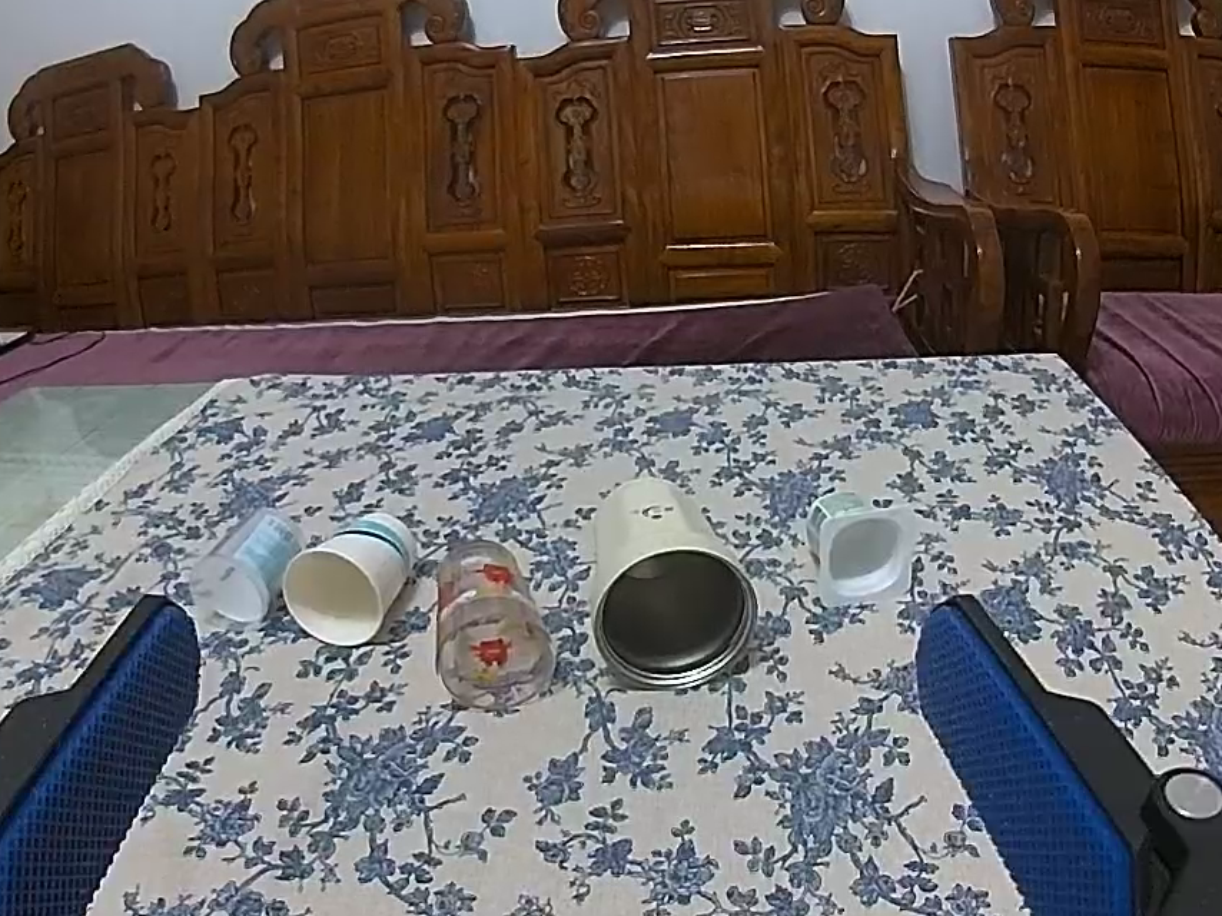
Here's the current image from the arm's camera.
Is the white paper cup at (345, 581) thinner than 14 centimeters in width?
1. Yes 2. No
1
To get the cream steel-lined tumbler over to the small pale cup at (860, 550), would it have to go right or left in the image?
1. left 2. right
2
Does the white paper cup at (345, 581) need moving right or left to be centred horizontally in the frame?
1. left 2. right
2
